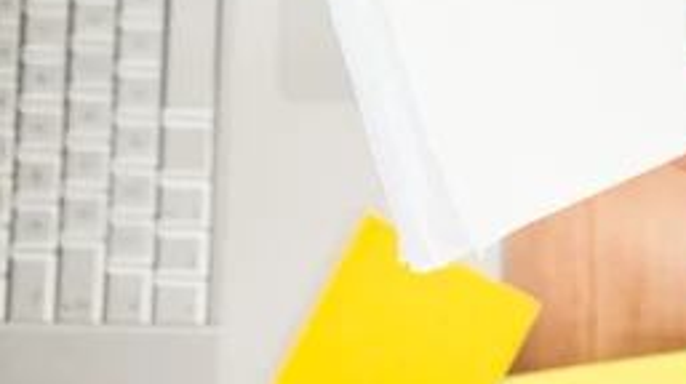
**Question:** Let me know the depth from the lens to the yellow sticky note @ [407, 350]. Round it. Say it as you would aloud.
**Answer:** eighty-four centimetres

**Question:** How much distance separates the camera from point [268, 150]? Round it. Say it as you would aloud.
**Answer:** eighty-five centimetres

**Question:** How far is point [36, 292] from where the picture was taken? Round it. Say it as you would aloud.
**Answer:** eighty-four centimetres

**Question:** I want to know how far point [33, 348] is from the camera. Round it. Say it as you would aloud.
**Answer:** eighty-four centimetres

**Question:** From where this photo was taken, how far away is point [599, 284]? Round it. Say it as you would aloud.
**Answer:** eighty-six centimetres

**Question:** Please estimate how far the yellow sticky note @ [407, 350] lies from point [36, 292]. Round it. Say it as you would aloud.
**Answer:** fourteen centimetres

